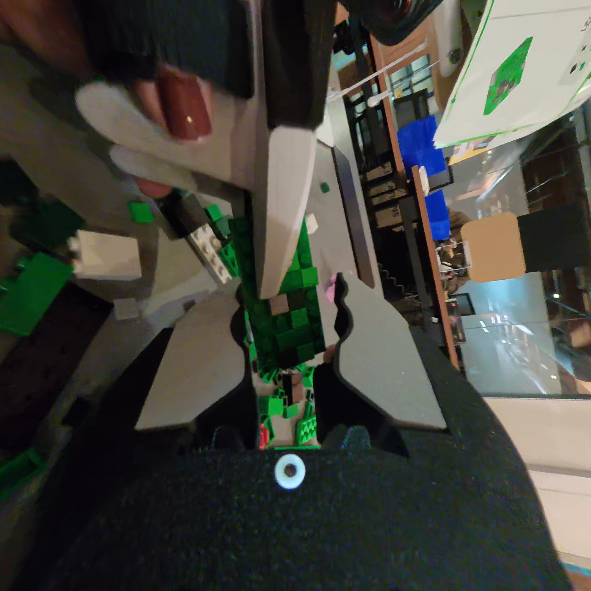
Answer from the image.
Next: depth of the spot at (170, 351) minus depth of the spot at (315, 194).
approx. -0.23 metres
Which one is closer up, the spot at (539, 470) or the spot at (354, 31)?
the spot at (354, 31)
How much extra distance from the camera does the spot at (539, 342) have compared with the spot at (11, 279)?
approx. 2.97 metres
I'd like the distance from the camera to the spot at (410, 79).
approx. 2.97 metres
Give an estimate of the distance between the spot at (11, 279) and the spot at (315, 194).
approx. 0.29 metres
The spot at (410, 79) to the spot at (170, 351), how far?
approx. 4.08 metres
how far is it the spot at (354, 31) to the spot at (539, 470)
approx. 4.91 metres
